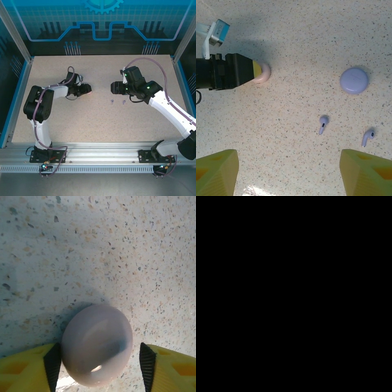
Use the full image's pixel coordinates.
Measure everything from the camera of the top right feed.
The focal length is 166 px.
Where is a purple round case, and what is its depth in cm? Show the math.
Pixel: (354, 80)
Edges: (344, 90), (364, 70)
Apparent size = √((364 − 344)² + (90 − 70)²) = 28 px
Actual size ≈ 5.0 cm
Distance = focal length × actual size ÷ apparent size = 166 × 5.0 ÷ 28 = 29.6 cm
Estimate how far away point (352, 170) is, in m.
0.078
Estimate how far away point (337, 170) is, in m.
0.286
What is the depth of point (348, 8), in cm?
35.3
